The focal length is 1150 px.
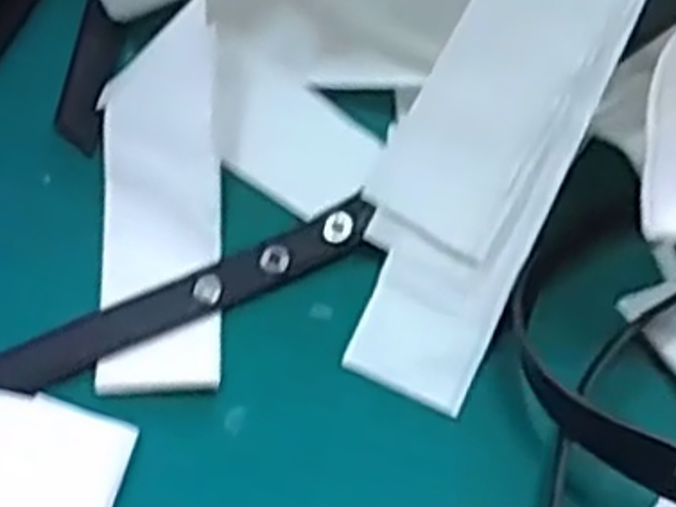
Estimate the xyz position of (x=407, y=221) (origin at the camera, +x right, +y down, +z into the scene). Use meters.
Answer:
(0.026, -0.012, 0.443)

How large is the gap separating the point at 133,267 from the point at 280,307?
0.194 ft

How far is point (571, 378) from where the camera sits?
44.8 cm

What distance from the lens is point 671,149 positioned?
0.391m

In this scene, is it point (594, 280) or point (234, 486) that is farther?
point (594, 280)

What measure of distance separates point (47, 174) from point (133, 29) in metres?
0.078

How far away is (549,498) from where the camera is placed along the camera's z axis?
0.423m

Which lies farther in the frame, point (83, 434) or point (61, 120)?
point (61, 120)

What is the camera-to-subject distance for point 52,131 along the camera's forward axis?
0.470 m

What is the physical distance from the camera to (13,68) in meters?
0.476

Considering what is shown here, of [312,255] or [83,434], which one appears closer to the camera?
[83,434]

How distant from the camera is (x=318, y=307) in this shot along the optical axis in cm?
44.4

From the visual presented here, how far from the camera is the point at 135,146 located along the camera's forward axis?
456mm

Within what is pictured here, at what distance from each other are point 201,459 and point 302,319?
0.216 ft

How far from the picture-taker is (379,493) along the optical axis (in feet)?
1.390

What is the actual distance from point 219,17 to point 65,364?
0.524 feet

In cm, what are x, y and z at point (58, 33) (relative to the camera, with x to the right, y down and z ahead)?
(-12.1, -9.6, 48.3)

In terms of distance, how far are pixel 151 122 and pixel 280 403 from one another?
12.4 cm

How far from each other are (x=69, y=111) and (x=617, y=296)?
0.757ft

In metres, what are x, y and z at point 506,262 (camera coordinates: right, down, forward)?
(0.061, 0.003, 0.439)

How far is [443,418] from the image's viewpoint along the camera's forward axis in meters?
0.434
